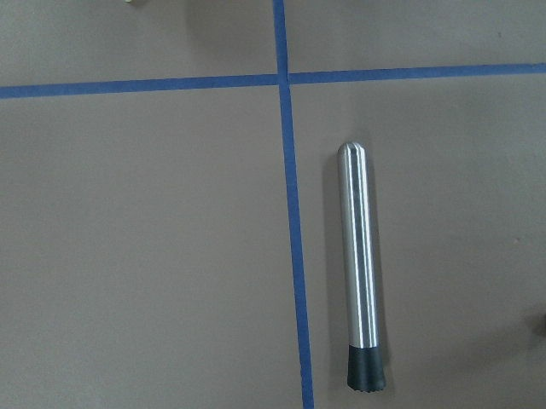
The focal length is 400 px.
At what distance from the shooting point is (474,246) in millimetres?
364

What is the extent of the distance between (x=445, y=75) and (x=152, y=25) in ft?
0.87

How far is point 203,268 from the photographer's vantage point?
0.34m

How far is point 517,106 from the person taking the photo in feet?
1.21

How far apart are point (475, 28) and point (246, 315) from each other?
335 millimetres

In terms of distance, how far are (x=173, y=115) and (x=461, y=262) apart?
289mm

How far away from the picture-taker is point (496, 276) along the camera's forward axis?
36.6 cm

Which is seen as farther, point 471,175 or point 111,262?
point 471,175

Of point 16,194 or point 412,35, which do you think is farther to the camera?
point 412,35

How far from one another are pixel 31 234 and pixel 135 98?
14.3cm

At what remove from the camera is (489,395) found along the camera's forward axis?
36.5 cm

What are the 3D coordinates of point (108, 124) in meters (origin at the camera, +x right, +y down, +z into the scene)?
(-0.139, -0.069, 0.336)

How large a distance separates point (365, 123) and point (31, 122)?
0.936 feet

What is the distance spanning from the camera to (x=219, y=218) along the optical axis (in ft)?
1.13

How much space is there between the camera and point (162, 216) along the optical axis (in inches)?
13.35

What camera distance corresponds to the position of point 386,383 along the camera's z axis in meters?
0.36

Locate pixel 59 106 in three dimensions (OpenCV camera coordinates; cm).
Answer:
(-17.9, -8.5, 33.2)

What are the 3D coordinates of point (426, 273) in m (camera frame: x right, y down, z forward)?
(0.138, 0.060, 0.360)

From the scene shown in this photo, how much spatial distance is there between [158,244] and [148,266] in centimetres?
2.0

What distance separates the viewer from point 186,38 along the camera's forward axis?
34.2 cm
